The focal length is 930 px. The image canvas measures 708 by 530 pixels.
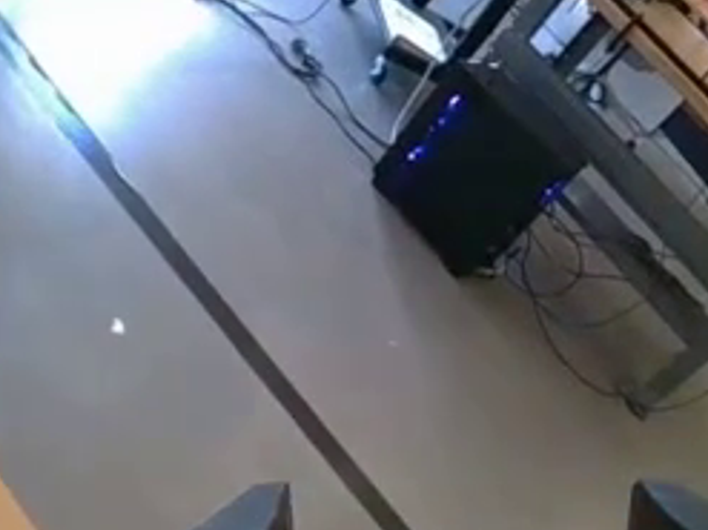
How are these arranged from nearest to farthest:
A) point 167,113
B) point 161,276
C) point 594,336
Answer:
point 161,276, point 167,113, point 594,336

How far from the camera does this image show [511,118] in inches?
111.73

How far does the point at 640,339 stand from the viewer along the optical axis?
11.300 feet

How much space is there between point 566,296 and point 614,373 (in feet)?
1.13

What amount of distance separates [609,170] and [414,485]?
4.070ft

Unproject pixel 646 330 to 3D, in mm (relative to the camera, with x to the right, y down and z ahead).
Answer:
(1124, 255, 3516)

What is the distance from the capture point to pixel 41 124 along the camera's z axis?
2.36 metres

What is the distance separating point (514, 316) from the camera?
9.897ft

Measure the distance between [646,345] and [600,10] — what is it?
1268 mm

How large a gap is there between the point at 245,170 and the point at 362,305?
0.52m

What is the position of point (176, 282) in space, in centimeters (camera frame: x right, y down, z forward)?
(-41.9, 4.5, 223.8)

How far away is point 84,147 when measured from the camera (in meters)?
2.40

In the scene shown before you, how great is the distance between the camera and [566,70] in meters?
3.34

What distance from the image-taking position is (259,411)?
2084mm

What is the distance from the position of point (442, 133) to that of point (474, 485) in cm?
116.1

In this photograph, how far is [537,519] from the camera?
2.36 metres

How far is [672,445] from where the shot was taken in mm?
3030

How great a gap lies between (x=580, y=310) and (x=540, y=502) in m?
1.06

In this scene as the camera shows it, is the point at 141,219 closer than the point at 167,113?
Yes

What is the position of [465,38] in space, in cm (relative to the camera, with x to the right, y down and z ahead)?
(38.2, -75.5, 321.3)

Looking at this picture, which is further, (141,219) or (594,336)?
(594,336)

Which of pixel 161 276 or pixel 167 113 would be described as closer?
pixel 161 276

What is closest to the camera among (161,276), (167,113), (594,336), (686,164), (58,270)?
(58,270)
